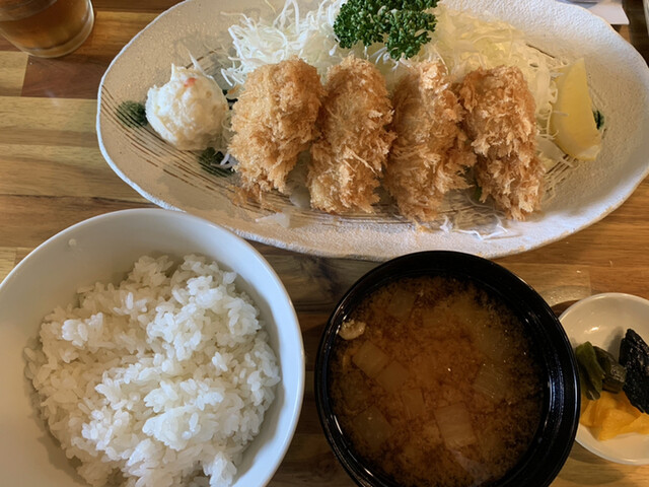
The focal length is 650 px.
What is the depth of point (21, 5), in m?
0.333
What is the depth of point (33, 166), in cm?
34.1
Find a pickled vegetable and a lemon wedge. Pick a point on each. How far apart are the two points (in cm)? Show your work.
Pickled vegetable: at (589, 370), depth ≈ 29.4 cm
Lemon wedge: at (575, 115), depth ≈ 33.7 cm
Difference in the image plane ≈ 12.4 cm
Depth difference = 33.7 - 29.4 = 4.3 cm
Straight-line distance = √(difference in the image plane² + depth difference²) = √(12.4² + 4.3²) = 13.1 cm
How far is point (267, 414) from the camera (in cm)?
27.2
